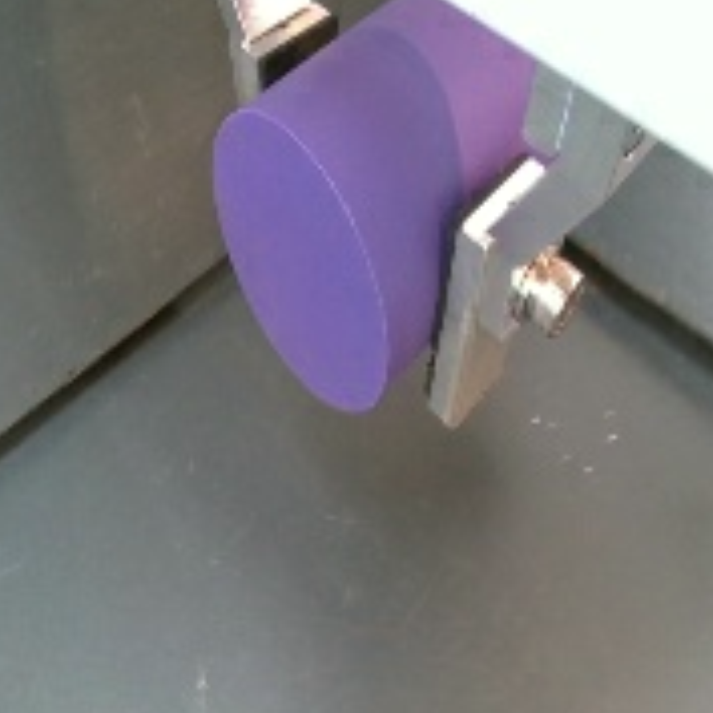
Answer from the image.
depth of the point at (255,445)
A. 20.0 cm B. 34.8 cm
A. 20.0 cm
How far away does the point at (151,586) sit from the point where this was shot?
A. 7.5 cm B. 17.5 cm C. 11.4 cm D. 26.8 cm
B. 17.5 cm
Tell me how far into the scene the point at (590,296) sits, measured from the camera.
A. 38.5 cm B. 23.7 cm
B. 23.7 cm
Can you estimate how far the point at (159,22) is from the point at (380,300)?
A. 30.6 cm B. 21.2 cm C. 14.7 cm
C. 14.7 cm
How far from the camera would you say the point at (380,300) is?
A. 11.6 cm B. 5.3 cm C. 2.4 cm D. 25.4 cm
A. 11.6 cm
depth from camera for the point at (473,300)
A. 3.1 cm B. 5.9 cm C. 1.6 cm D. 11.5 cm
D. 11.5 cm
